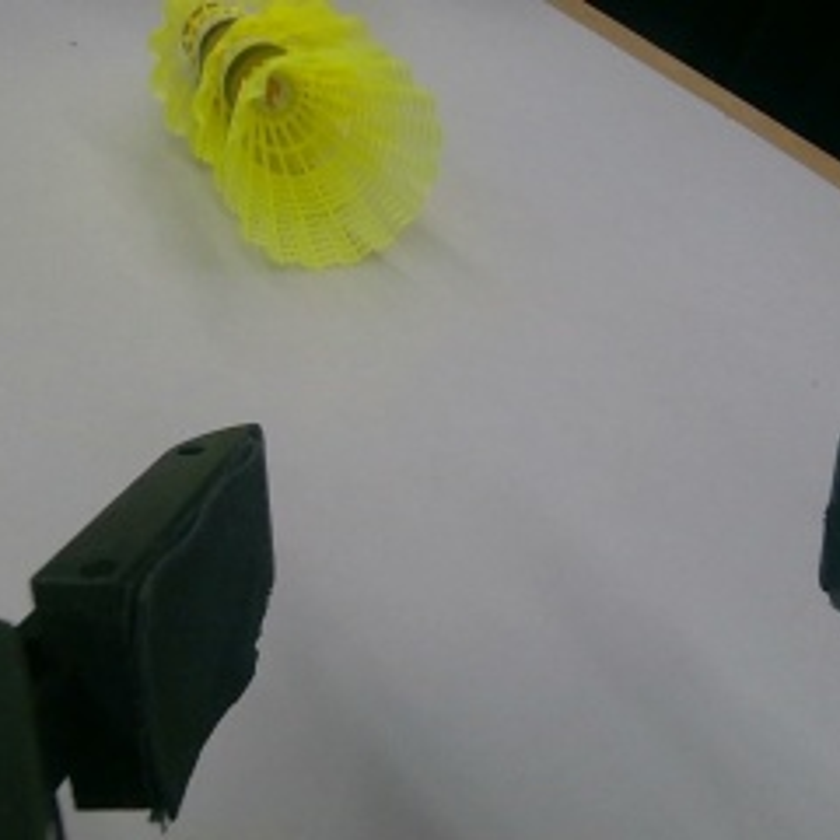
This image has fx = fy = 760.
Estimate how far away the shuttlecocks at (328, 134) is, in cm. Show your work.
Real size ≈ 8.4 cm
Edge pixels: (176, 134), (439, 134)
Apparent size = 439 − 176 = 263 px
Depth = focal length × real size / apparent size = 760 × 8.4 / 263 = 24.3 cm
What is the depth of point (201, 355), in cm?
19.7
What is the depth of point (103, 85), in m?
0.27
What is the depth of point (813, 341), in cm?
28.5
